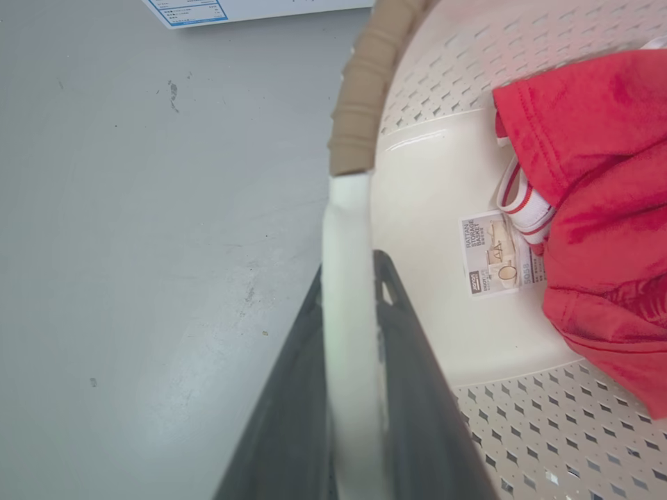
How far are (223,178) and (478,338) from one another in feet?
1.244

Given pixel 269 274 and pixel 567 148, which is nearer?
pixel 567 148

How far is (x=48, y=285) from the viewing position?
0.487m

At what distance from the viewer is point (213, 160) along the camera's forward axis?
0.477 metres

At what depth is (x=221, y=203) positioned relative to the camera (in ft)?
1.565

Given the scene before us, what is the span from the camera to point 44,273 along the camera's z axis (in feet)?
1.603

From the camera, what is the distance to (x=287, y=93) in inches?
18.50

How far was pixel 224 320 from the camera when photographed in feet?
1.544

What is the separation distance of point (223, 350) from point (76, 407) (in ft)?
0.694

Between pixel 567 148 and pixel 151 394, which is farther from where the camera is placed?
pixel 151 394

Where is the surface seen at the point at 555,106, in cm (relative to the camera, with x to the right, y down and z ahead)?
(14.3, -9.3, 20.2)

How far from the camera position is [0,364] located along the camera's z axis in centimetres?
47.9

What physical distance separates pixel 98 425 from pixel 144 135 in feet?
1.301

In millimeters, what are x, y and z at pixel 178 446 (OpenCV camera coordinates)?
(-207, 264, 476)

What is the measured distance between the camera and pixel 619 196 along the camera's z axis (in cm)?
19.2

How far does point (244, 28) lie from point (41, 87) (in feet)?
0.976

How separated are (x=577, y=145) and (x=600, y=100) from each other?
1.15 inches

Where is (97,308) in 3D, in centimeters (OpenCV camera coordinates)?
(-31.5, 7.9, 48.2)

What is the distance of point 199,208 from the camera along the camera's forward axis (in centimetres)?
47.9

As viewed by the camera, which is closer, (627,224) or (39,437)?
(627,224)

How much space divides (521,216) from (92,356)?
54.3 cm
